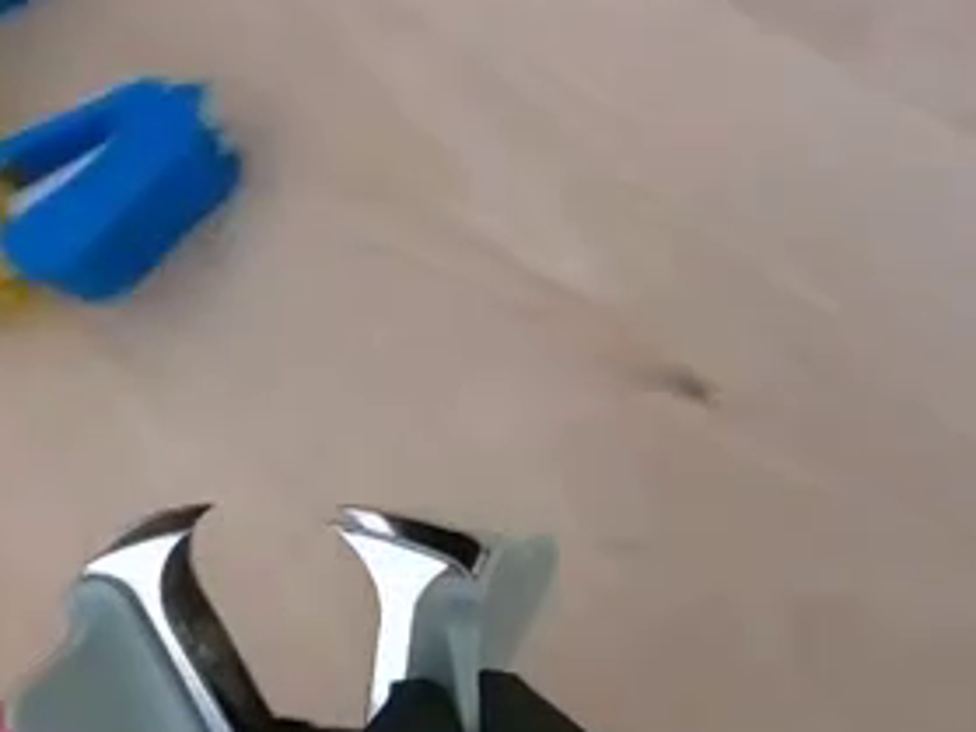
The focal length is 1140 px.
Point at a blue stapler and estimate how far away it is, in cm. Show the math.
Location: (120, 169)
Endpoints: (2, 242), (226, 143)
Apparent size = sqrt((226 - 2)^2 + (242 - 143)^2) = 245 px
Real size: about 3.8 cm
Depth = focal length * real size / apparent size = 1140 * 3.8 / 245 = 17.7 cm
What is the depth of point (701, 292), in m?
0.163
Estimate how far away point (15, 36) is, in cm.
20.1
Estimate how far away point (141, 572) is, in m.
0.129
